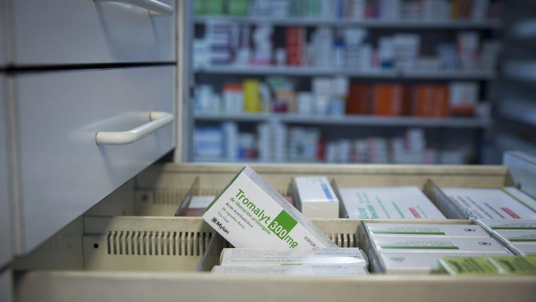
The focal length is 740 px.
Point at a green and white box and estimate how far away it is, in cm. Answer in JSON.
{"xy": [291, 270], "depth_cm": 59.9}
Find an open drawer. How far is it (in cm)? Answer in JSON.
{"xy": [214, 180], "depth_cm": 83.5}
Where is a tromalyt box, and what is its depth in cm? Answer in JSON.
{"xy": [294, 256], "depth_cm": 62.7}
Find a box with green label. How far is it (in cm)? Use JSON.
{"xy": [260, 218], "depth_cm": 65.0}
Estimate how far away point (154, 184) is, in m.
0.839
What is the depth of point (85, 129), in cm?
59.0
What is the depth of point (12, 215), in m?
0.511
